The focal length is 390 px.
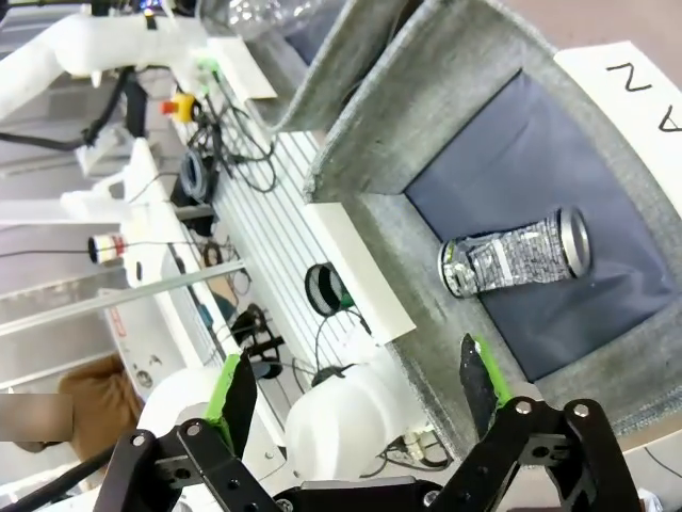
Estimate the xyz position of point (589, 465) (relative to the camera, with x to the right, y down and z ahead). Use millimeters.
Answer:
(61, 49, 71)

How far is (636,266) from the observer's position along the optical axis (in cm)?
22.7

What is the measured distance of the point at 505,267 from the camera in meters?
0.267

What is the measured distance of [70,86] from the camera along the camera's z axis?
3292 millimetres

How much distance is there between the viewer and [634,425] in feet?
0.562

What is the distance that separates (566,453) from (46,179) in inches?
150.38

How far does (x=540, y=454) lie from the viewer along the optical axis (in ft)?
0.295

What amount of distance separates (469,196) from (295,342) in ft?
1.924

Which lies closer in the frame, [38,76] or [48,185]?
[38,76]

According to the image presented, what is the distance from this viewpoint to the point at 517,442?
0.271 ft

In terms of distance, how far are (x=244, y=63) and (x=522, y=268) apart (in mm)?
367

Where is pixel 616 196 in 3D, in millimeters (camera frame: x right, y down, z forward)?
(201, -48, 231)

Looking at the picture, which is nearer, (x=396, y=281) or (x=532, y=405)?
(x=532, y=405)

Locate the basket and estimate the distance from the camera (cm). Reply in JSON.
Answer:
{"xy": [426, 86], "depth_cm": 28.4}

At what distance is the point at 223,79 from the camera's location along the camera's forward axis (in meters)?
0.754

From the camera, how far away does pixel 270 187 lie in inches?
30.25

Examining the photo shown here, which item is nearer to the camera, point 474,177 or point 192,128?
point 474,177
